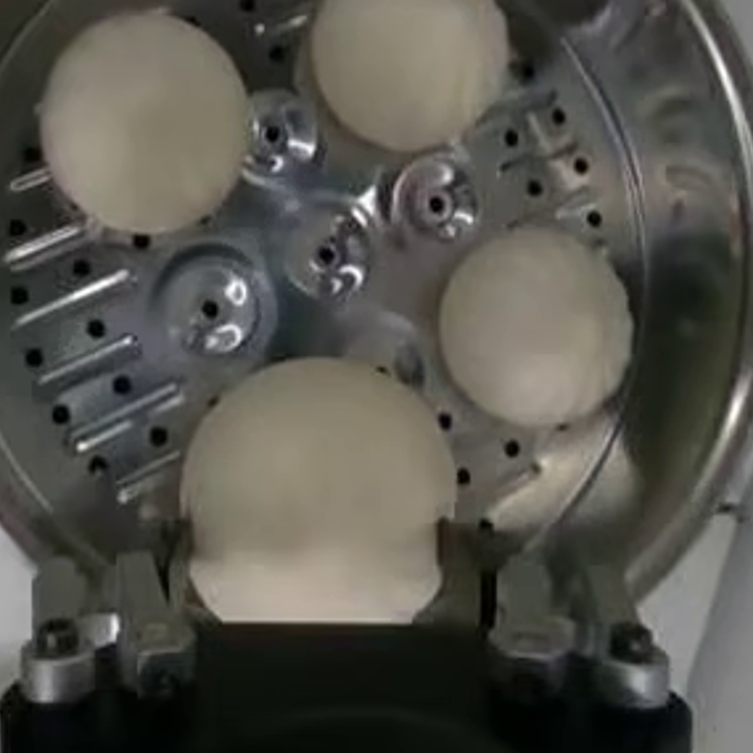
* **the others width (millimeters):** 71
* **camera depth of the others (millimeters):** 289
